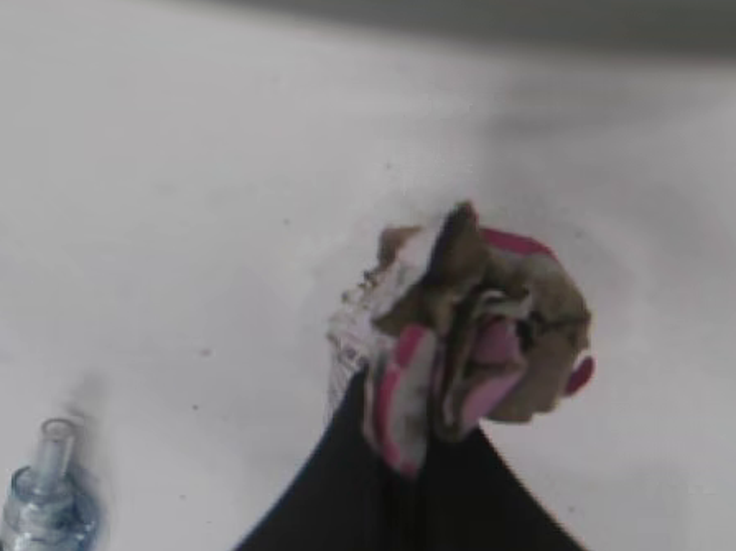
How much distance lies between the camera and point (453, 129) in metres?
0.124

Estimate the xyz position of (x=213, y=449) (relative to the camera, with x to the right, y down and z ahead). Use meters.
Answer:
(-0.027, 0.031, 0.148)

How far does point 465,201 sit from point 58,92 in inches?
2.63

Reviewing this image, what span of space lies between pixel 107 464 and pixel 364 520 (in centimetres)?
8.5

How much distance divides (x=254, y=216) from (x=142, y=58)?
30 mm

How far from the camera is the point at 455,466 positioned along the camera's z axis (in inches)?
3.57

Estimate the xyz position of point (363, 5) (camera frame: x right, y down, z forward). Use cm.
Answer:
(-0.1, -4.1, 11.9)

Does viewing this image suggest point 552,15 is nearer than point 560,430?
Yes

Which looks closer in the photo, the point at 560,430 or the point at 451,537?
the point at 451,537

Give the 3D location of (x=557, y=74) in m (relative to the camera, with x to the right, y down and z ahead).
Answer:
(0.028, -0.030, 0.119)

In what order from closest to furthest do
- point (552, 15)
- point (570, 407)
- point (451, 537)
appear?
point (451, 537) → point (552, 15) → point (570, 407)

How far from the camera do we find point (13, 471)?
0.505 ft

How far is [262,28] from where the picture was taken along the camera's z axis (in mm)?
122

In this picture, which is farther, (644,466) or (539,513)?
(644,466)

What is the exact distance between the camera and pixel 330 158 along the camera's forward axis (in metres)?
0.128

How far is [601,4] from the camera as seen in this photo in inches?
4.53

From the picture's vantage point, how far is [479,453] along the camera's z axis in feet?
0.307

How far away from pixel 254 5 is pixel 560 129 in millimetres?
50

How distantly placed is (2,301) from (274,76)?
0.062m

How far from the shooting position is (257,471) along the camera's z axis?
14.8 centimetres

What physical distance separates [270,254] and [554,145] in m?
0.049

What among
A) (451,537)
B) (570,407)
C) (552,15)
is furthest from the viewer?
(570,407)

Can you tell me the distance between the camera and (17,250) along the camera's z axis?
0.458 feet
